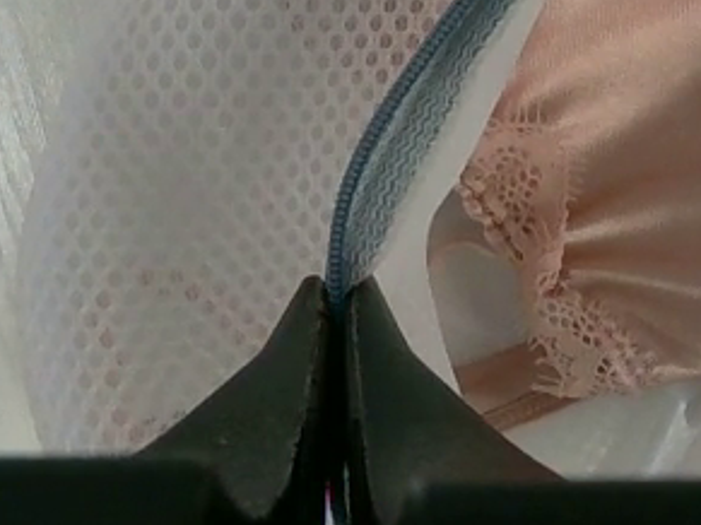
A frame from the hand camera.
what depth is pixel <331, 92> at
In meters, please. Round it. 0.17 meters.
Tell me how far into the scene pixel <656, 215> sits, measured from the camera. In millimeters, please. 199 millimeters.
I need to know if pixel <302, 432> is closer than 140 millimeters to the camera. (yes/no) Yes.
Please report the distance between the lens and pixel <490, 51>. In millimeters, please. 140 millimeters.
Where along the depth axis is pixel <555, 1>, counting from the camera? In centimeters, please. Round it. 18 centimeters.
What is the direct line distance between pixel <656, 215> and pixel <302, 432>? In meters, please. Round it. 0.13 meters.
